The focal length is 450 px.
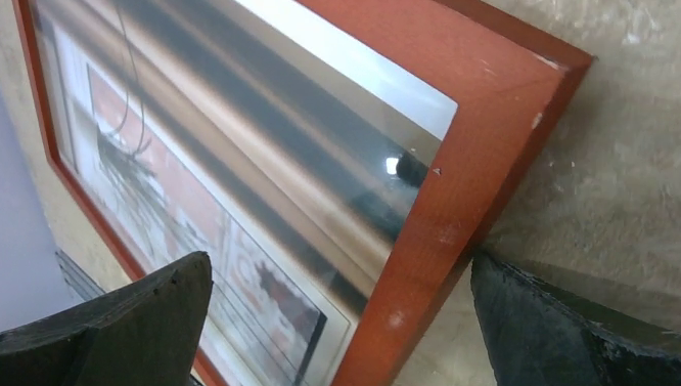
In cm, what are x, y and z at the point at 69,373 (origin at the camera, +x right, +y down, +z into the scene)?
(-4.4, 2.9, 7.3)

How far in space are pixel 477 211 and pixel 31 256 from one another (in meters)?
0.834

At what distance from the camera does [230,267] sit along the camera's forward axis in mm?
275

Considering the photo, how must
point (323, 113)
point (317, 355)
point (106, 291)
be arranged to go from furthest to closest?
point (106, 291) > point (317, 355) > point (323, 113)

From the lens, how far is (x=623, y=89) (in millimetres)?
104

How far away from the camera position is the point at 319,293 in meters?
0.212

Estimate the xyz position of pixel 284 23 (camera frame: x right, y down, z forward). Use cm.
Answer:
(-2.1, -6.4, 16.6)

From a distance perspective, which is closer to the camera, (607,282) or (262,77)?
(607,282)

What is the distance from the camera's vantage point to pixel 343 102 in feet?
0.520

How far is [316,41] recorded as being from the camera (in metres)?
0.157

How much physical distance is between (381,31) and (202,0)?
4.21 inches

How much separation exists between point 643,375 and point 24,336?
0.099m

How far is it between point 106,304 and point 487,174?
100 millimetres

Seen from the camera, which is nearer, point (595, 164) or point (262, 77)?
point (595, 164)

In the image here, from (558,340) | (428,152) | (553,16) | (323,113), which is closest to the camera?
(558,340)

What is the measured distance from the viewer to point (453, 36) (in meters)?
0.117

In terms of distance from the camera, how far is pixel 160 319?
10.7cm

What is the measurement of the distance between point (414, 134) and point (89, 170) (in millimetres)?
392

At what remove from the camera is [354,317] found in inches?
7.75

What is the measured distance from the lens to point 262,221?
0.751ft

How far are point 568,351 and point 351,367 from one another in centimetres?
14.2

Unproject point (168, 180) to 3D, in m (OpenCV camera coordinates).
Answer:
(-0.115, -0.008, 0.297)

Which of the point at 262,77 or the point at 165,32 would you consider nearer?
the point at 262,77
